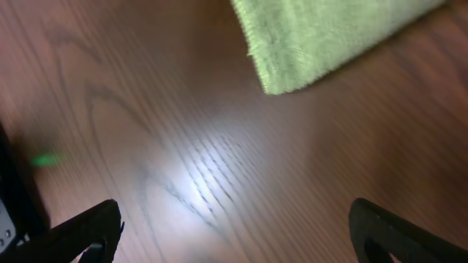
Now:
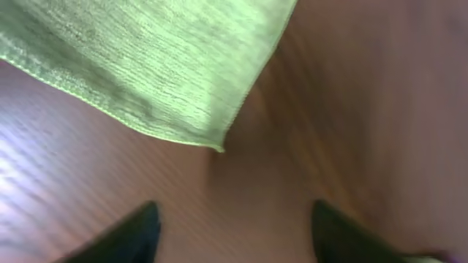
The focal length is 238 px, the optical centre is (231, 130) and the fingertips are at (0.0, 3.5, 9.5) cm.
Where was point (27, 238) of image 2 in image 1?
[222, 226]
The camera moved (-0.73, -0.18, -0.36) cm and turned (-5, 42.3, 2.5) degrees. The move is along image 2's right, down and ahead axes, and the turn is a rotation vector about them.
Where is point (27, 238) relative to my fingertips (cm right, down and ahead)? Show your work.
In image 1: (222, 226)
Lens distortion: small, but the parallax is too slight for a reliable depth
Estimated depth ≈ 15.2 cm
Right of the camera ≈ -13.2 cm
Down from the camera ≈ 7.0 cm
Offset = (right, down, depth) - fingertips = (-13.2, 7.0, 15.2) - (0.0, 3.5, 9.5) = (-13.2, 3.5, 5.7) cm
Would closing now pinch that exact spot? no
